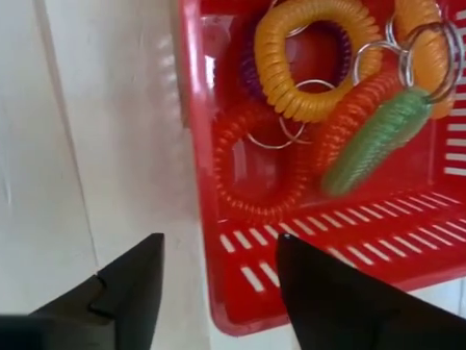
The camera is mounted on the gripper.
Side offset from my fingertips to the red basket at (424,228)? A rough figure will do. Right 85mm
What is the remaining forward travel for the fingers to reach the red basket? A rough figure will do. Around 25mm
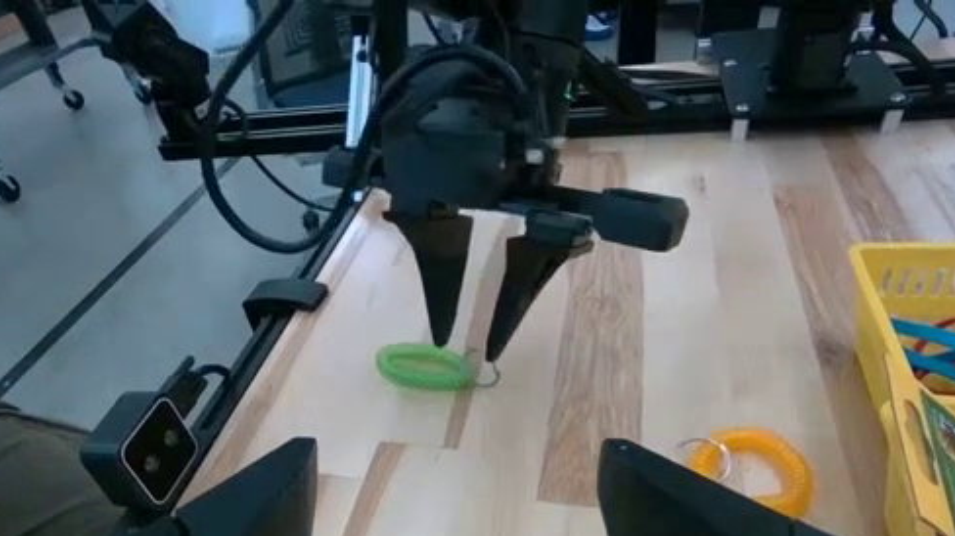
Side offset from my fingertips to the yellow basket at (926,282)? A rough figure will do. Right 249mm
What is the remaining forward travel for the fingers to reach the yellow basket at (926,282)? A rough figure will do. Around 207mm
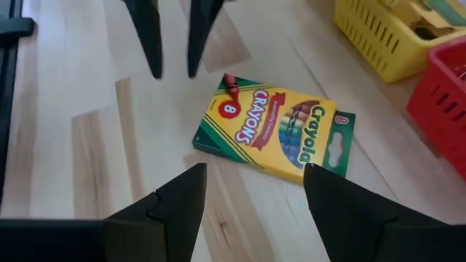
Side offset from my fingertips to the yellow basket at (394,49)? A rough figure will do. Right 115mm
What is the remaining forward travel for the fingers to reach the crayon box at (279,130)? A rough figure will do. Around 74mm
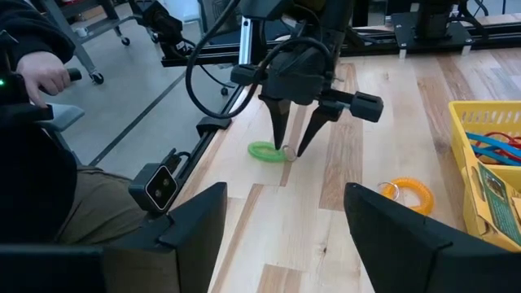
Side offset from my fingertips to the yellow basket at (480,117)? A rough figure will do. Right 249mm
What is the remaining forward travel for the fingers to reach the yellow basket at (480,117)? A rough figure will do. Around 206mm
